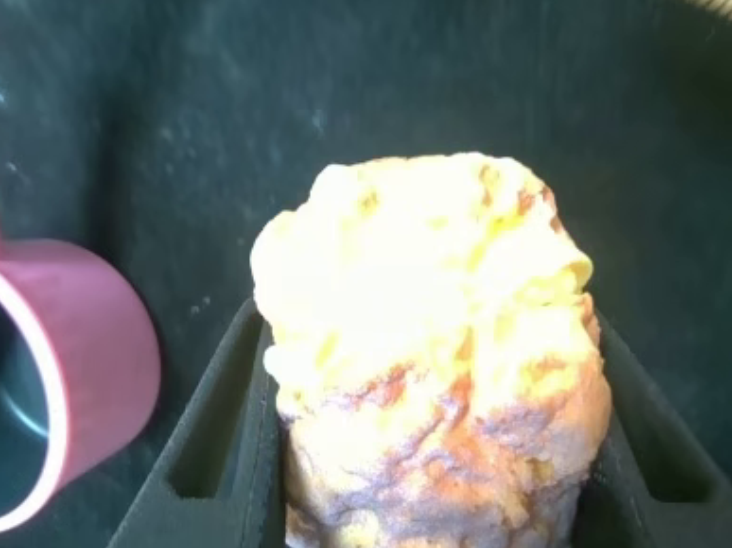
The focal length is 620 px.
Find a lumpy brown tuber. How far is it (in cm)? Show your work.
Pixel: (430, 376)
Edges: (277, 409), (601, 366)
Size in the image = sqrt((601 - 277)^2 + (409 - 366)^2) = 327 px
Actual size: about 5.2 cm
Depth = focal length * actual size / size in the image = 620 * 5.2 / 327 = 9.9 cm
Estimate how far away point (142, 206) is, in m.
0.202
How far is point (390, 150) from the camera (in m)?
0.175
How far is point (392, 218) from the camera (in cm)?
10.9
